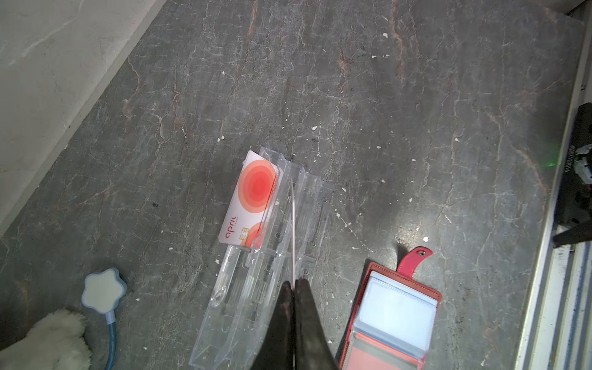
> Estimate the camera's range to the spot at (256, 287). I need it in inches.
11
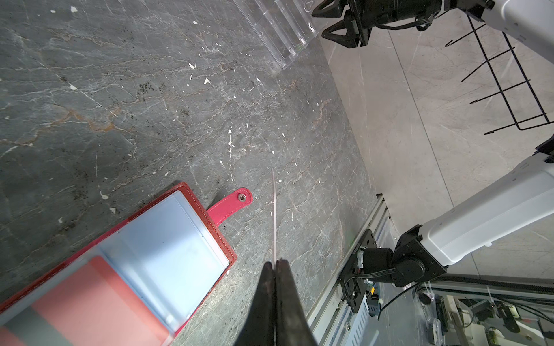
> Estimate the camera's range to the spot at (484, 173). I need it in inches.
20
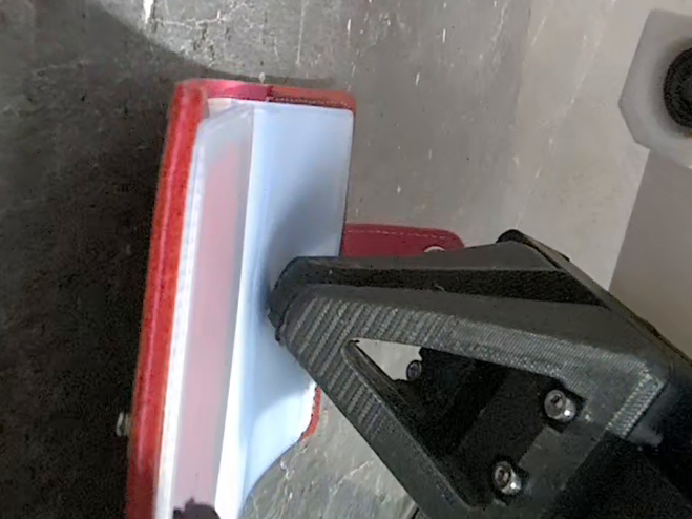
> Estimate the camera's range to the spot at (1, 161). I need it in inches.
4
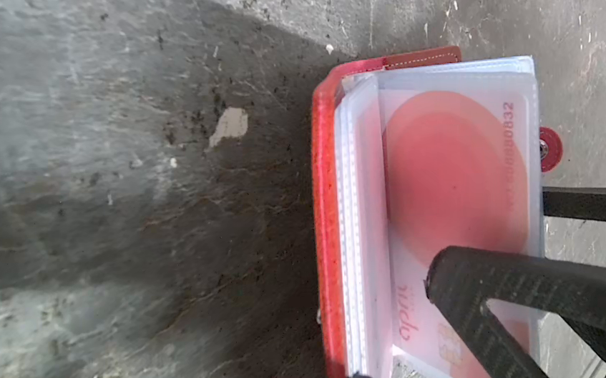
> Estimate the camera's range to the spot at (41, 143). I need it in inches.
4
